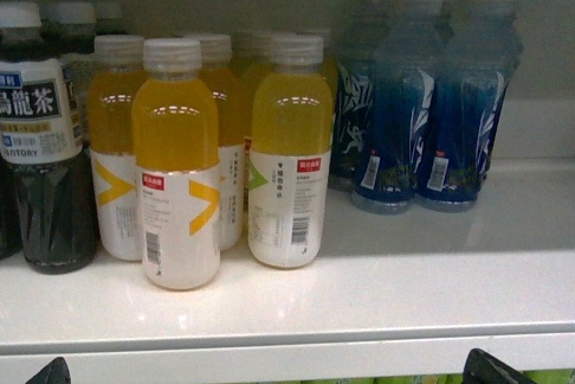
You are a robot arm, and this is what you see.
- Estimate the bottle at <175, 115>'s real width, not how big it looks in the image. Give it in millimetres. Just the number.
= 59
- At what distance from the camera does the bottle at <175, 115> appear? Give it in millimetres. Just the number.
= 324
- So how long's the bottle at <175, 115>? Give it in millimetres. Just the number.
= 183
